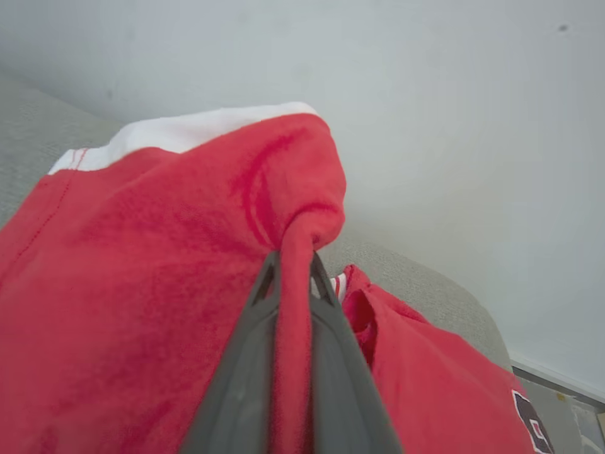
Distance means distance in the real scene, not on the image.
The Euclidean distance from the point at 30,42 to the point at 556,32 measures 568 millimetres.
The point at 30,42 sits 374 millimetres from the camera.
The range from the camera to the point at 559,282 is 469 millimetres.
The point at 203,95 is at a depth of 381 millimetres.
